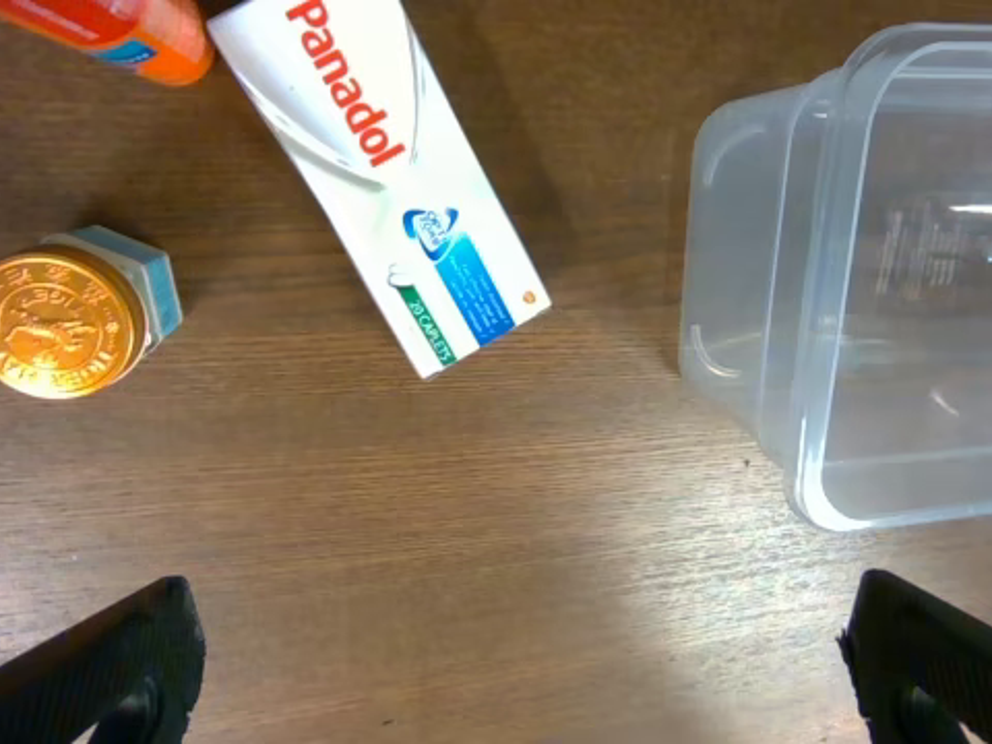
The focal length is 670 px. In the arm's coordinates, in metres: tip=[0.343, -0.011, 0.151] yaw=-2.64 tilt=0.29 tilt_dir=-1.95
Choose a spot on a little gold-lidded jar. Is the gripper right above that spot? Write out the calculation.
Little gold-lidded jar: at (71, 302)
Where the gripper would land: (436, 366)
Offset right in the image ≈ -0.094 m
Offset up in the image ≈ 0.029 m
Image right, in the arm's axes = (cos(yaw), sin(yaw)) = (cos(-2.64), sin(-2.64)) = (-0.877, -0.481)
Image up, in the arm's axes = (-sin(yaw), cos(yaw)) = (0.481, -0.877)
Move = offset right × image right + offset up × image up = -0.094 × (-0.877, -0.481) + 0.029 × (0.481, -0.877) = (0.096, 0.020) m
New position = tip + move = (0.343, -0.011) + (0.096, 0.020) = (0.439, 0.009) m
Distance to move = √(0.096² + 0.020²) = 0.098 m
Lined up (within 0.02 m)? 0.098 ≥ 0.02, so no
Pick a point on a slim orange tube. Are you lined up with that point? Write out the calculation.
Slim orange tube: at (141, 34)
Where the gripper would land: (436, 366)
Offset right in the image ≈ -0.065 m
Offset up in the image ≈ 0.089 m
Image right, in the arm's axes = (cos(yaw), sin(yaw)) = (cos(-2.64), sin(-2.64)) = (-0.877, -0.481)
Image up, in the arm's axes = (-sin(yaw), cos(yaw)) = (0.481, -0.877)
Move = offset right × image right + offset up × image up = -0.065 × (-0.877, -0.481) + 0.089 × (0.481, -0.877) = (0.100, -0.047) m
New position = tip + move = (0.343, -0.011) + (0.100, -0.047) = (0.443, -0.058) m
Distance to move = √(0.100² + (-0.047)²) = 0.110 m
Lined up (within 0.02 m)? 0.110 ≥ 0.02, so no
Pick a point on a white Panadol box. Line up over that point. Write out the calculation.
White Panadol box: at (325, 54)
Where the gripper would land: (436, 366)
Offset right in the image ≈ -0.029 m
Offset up in the image ≈ 0.093 m
Image right, in the arm's axes = (cos(yaw), sin(yaw)) = (cos(-2.64), sin(-2.64)) = (-0.877, -0.481)
Image up, in the arm's axes = (-sin(yaw), cos(yaw)) = (0.481, -0.877)
Move = offset right × image right + offset up × image up = -0.029 × (-0.877, -0.481) + 0.093 × (0.481, -0.877) = (0.070, -0.068) m
New position = tip + move = (0.343, -0.011) + (0.070, -0.068) = (0.413, -0.079) m
Distance to move = √(0.070² + (-0.068)²) = 0.098 m
Lined up already (within 0.02 m)? 0.098 ≥ 0.02, so no
